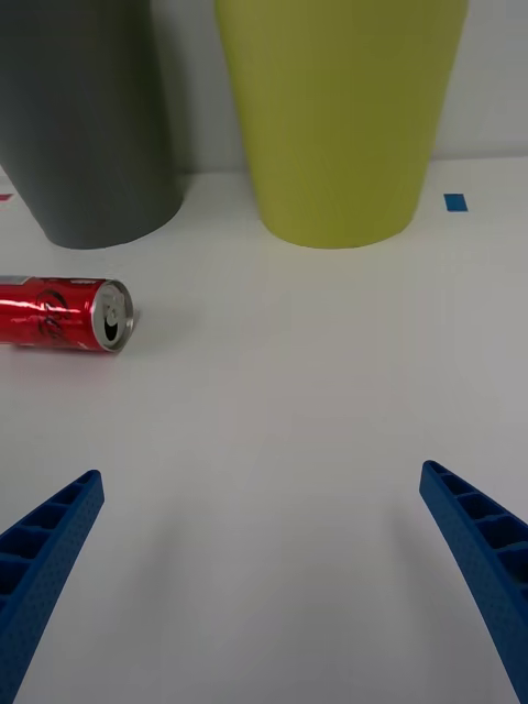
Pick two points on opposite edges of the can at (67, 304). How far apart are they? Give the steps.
Physical size ≈ 5.1 cm
Opposite edges: (66, 349), (68, 279)
Size in the image = √((68 − 66)² + (349 − 279)²) = 70 px
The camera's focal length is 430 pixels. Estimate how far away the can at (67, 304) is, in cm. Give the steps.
Depth = focal length × physical size ÷ size in the image = 430 × 5.1 ÷ 70 = 31.3 cm
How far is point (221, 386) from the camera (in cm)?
29.1
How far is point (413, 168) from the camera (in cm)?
35.2
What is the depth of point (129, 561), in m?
0.22
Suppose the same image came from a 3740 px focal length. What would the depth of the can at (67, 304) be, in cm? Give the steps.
Depth = focal length × physical size ÷ size in the image = 3740 × 5.1 ÷ 70 = 272.5 cm
